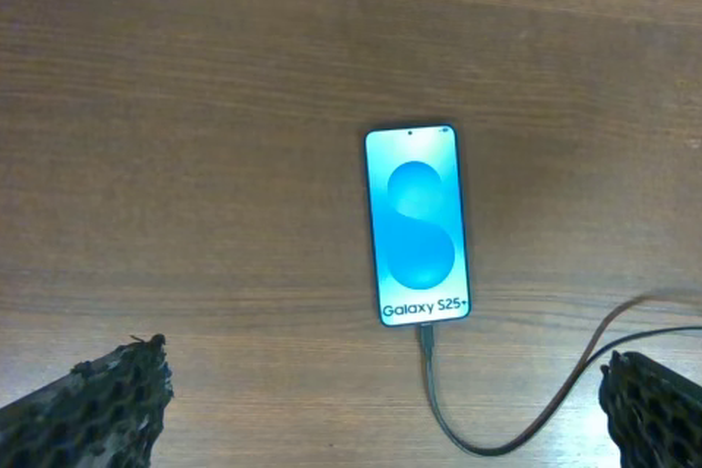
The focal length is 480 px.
| the phone at (414, 177) offset from the gripper tips along pointing direction | 28.1 cm. |
| the phone at (414, 177) horizontal side vs hand | Right. |
